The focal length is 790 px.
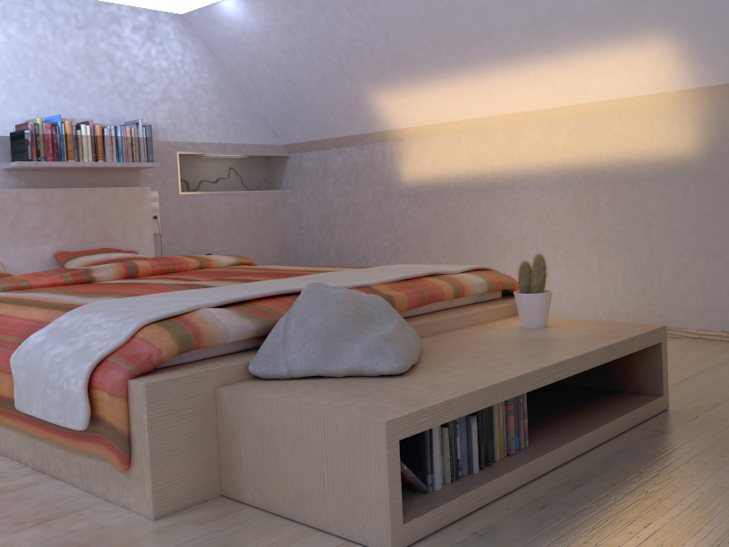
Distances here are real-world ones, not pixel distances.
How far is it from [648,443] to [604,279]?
214 centimetres

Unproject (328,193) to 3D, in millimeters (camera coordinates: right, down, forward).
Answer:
(-271, -608, 6045)

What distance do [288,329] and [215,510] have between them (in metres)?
0.54

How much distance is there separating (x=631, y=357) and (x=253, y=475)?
1.50 m

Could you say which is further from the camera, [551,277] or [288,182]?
[288,182]

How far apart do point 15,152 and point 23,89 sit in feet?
1.35

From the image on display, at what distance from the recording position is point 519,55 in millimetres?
4373

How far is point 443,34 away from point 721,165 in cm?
170

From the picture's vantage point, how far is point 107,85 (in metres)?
5.21

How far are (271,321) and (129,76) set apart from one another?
11.4 feet

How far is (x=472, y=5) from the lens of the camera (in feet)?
14.0

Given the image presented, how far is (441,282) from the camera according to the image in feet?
10.3

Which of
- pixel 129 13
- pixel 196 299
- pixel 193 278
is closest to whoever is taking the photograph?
pixel 196 299

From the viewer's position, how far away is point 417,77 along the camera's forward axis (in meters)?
4.91

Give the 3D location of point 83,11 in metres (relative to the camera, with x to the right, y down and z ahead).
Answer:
(-1.79, -1.67, 5.09)

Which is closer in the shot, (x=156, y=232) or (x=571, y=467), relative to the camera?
(x=571, y=467)

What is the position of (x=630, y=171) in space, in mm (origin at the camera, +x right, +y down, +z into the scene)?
(1473, -565, 4326)

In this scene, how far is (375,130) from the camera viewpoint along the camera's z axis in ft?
18.2

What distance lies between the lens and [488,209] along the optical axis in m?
5.02

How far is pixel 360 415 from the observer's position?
1.84 meters

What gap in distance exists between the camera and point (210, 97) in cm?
578

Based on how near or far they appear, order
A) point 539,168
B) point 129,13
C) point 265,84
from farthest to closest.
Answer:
point 265,84, point 129,13, point 539,168
